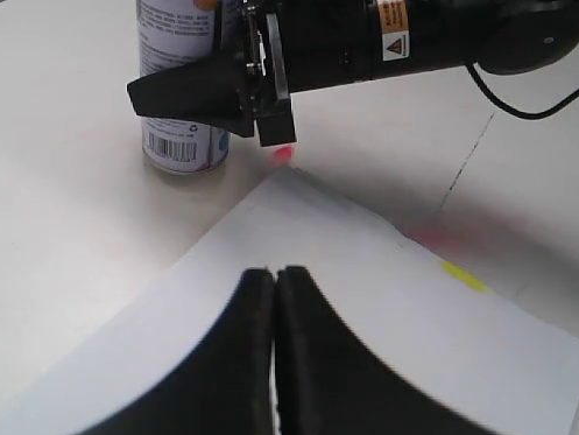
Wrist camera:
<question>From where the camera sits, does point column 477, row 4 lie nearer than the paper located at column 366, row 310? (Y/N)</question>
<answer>Y</answer>
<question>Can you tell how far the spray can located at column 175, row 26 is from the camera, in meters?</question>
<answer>Approx. 0.312 m</answer>
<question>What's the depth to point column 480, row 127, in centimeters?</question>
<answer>Approx. 53.7 cm</answer>
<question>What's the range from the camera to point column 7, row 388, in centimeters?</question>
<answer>Approx. 29.1 cm</answer>
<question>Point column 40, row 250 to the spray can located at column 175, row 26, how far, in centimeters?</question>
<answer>Approx. 15.7 cm</answer>
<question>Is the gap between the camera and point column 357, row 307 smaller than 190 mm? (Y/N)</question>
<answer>N</answer>
